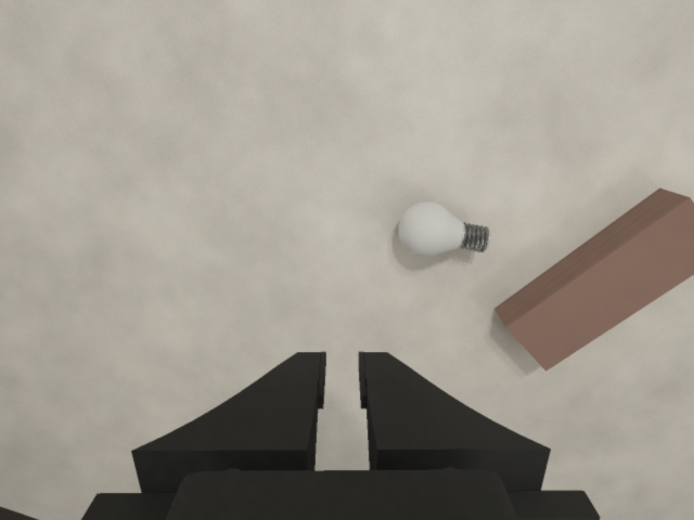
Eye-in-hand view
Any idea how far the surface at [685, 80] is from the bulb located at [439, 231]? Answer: Approximately 0.135 m.
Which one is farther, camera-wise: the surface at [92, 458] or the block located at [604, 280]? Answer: The surface at [92, 458], by depth.
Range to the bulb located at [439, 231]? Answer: It's 0.201 m away.
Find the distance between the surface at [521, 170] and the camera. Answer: That's 0.216 m.
